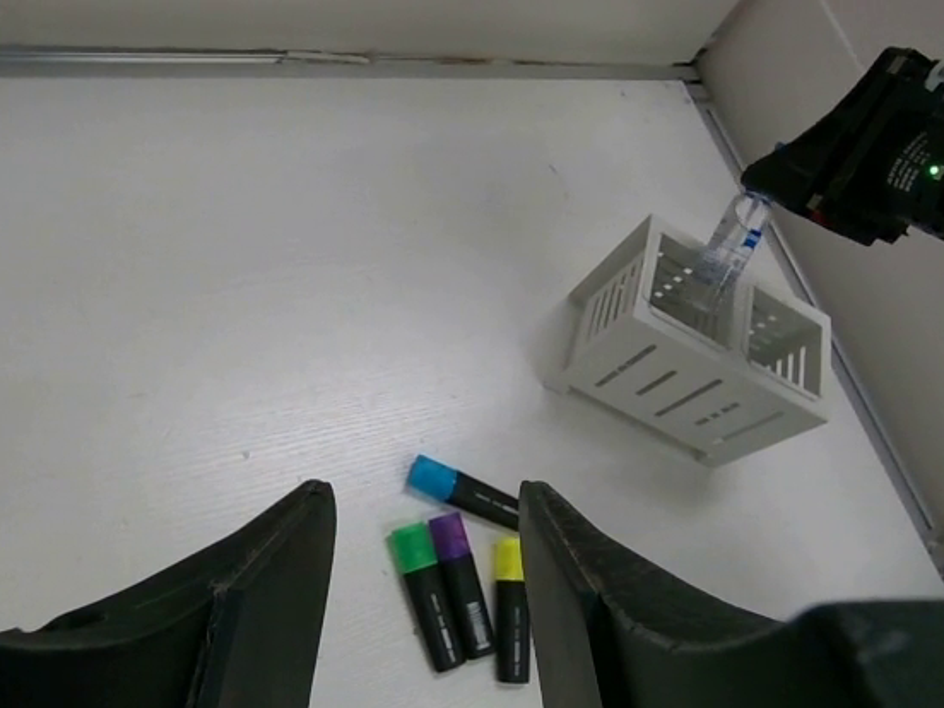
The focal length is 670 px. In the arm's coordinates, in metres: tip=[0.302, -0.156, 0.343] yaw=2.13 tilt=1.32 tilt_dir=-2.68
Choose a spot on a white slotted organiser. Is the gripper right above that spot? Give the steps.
White slotted organiser: at (729, 383)
Going straight down, the gripper lands at: (262, 638)
Error right in the image: about 0.316 m
Error up in the image: about 0.186 m
Image right, in the arm's axes = (cos(yaw), sin(yaw)) = (cos(2.13), sin(2.13)) = (-0.531, 0.848)
Image up, in the arm's axes = (-sin(yaw), cos(yaw)) = (-0.848, -0.531)
Move = error right * image right + error up * image up = 0.316 * (-0.531, 0.848) + 0.186 * (-0.848, -0.531) = (-0.326, 0.169) m
Goal = tip + move = (0.302, -0.156) + (-0.326, 0.169) = (-0.024, 0.013) m
Distance to move = sqrt((-0.326)^2 + 0.169^2) = 0.367 m
Lined up (within 0.02 m)? 0.367 >= 0.02, so no
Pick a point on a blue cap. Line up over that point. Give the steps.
Blue cap: at (430, 477)
Going straight down, the gripper lands at: (262, 638)
Error right in the image: about 0.108 m
Error up in the image: about 0.118 m
Image right, in the arm's axes = (cos(yaw), sin(yaw)) = (cos(2.13), sin(2.13)) = (-0.531, 0.848)
Image up, in the arm's axes = (-sin(yaw), cos(yaw)) = (-0.848, -0.531)
Move = error right * image right + error up * image up = 0.108 * (-0.531, 0.848) + 0.118 * (-0.848, -0.531) = (-0.157, 0.029) m
Goal = tip + move = (0.302, -0.156) + (-0.157, 0.029) = (0.145, -0.127) m
Distance to move = sqrt((-0.157)^2 + 0.029^2) = 0.160 m
Lined up to begin with (within 0.02 m)? 0.160 >= 0.02, so no
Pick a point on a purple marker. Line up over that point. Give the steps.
Purple marker: at (448, 531)
Going straight down, the gripper lands at: (262, 638)
Error right in the image: about 0.124 m
Error up in the image: about 0.079 m
Image right, in the arm's axes = (cos(yaw), sin(yaw)) = (cos(2.13), sin(2.13)) = (-0.531, 0.848)
Image up, in the arm's axes = (-sin(yaw), cos(yaw)) = (-0.848, -0.531)
Move = error right * image right + error up * image up = 0.124 * (-0.531, 0.848) + 0.079 * (-0.848, -0.531) = (-0.133, 0.063) m
Goal = tip + move = (0.302, -0.156) + (-0.133, 0.063) = (0.169, -0.093) m
Distance to move = sqrt((-0.133)^2 + 0.063^2) = 0.147 m
Lined up to begin with (within 0.02 m)? 0.147 >= 0.02, so no
